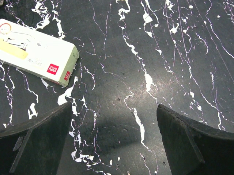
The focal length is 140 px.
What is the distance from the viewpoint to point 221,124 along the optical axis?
20.7 centimetres

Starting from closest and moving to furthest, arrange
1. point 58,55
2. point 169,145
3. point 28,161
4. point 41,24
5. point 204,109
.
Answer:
1. point 28,161
2. point 169,145
3. point 58,55
4. point 204,109
5. point 41,24

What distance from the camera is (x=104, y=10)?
0.790ft

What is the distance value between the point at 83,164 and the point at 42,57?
0.511 feet

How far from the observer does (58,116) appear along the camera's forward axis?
115mm

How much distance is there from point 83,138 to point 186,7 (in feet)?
0.895

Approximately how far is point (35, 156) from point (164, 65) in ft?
0.662

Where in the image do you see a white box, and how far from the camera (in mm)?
[36, 54], 188 mm

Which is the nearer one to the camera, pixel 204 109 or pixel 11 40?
pixel 11 40

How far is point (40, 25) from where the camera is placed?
23.5 centimetres

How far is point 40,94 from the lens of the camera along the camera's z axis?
0.699ft

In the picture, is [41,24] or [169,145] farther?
[41,24]

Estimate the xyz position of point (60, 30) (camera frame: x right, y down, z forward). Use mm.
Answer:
(-89, -95, 233)

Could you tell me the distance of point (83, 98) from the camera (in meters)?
0.213

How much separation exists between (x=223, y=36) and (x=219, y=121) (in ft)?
0.453

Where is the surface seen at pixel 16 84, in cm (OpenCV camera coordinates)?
(-14.8, -0.6, 21.6)

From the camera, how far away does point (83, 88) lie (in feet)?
0.708

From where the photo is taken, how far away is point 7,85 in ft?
0.706
